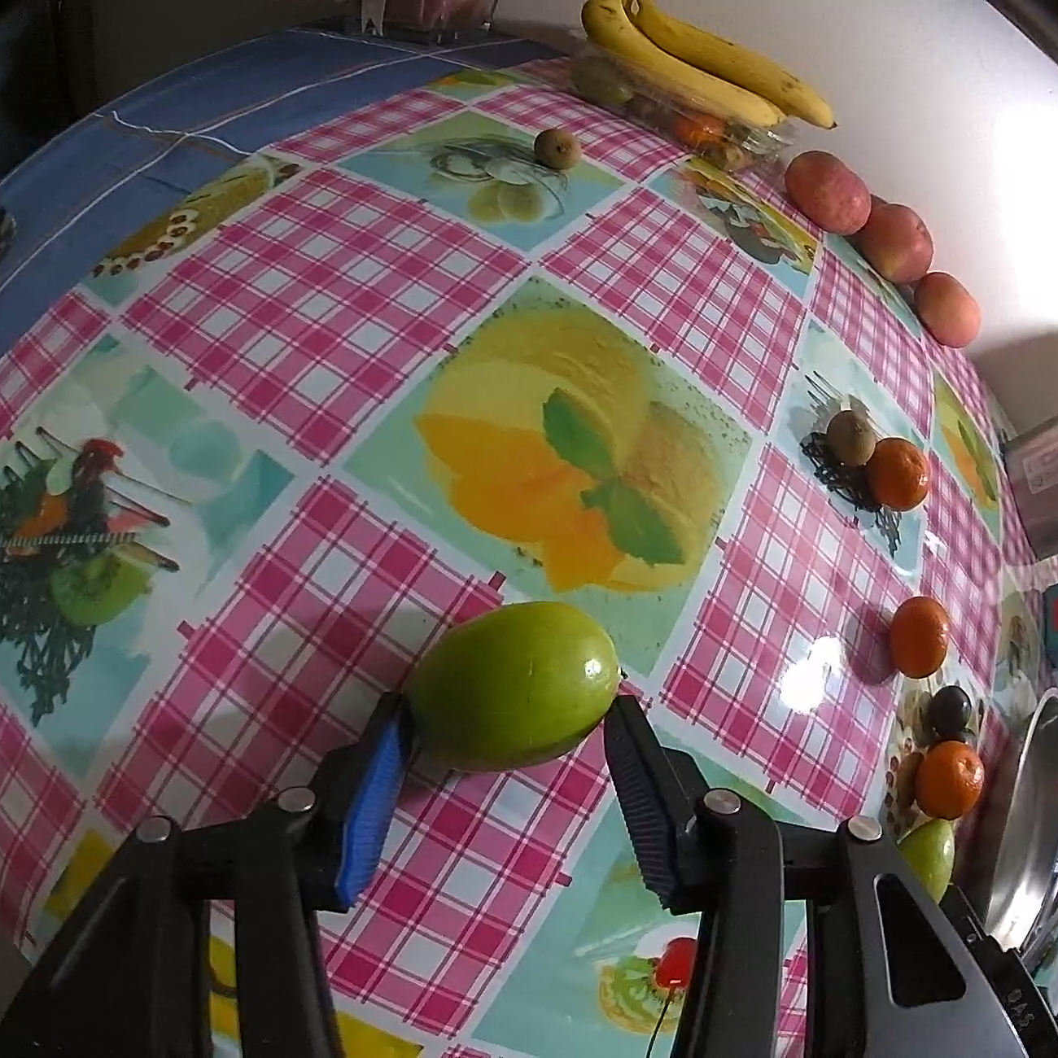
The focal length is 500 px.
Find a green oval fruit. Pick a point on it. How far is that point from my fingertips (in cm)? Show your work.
Where the fingertips would meet: pixel (501, 702), depth: about 13.1 cm
Green oval fruit: pixel (514, 684), depth: about 10.2 cm
Forward = object depth - fingertip depth = 10.2 - 13.1 = -2.9 cm
Right of the fingertips: about 0.3 cm
Down from the fingertips: about -1.2 cm
Straight-line distance = sqrt(forward^2 + right^2 + down^2) = sqrt((-2.9)^2 + 0.3^2 + (-1.2)^2) = 3.2 cm
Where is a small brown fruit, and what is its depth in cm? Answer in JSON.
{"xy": [555, 145], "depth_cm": 19.1}
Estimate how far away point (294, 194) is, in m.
0.17
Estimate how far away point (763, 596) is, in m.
0.17
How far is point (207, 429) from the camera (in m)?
0.13
